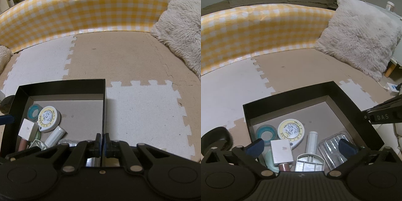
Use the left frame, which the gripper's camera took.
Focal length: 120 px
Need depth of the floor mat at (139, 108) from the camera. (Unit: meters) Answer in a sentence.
From where the picture was taken, the floor mat at (139, 108) is about 0.235 m away.
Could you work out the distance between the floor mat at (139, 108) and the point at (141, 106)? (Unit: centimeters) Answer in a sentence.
The distance separating the floor mat at (139, 108) and the point at (141, 106) is roughly 0.7 cm.
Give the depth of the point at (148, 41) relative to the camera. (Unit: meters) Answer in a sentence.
The distance between the lens and the point at (148, 41) is 0.362 m.
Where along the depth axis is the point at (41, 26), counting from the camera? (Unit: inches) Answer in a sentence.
The point at (41, 26) has a depth from the camera of 14.1 in.
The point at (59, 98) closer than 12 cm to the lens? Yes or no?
no
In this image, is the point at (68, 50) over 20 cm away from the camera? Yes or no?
yes
